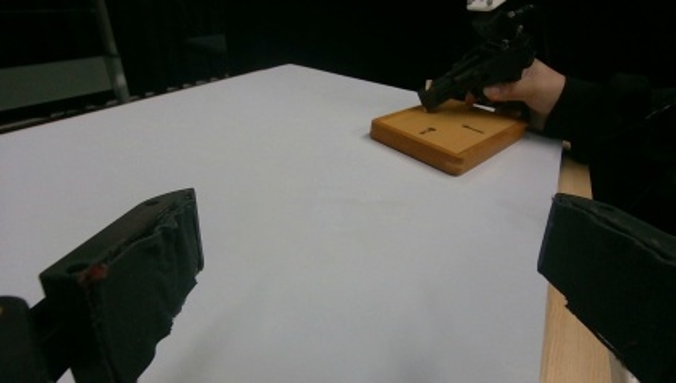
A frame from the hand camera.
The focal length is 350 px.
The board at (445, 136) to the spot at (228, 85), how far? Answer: Around 354 mm.
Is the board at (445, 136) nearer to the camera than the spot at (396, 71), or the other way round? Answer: The board at (445, 136).
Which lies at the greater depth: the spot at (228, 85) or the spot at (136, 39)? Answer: The spot at (136, 39).
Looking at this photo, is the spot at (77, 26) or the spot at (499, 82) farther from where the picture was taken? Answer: The spot at (77, 26).
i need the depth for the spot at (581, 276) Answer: Around 77 mm.
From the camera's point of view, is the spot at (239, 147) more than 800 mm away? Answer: No.
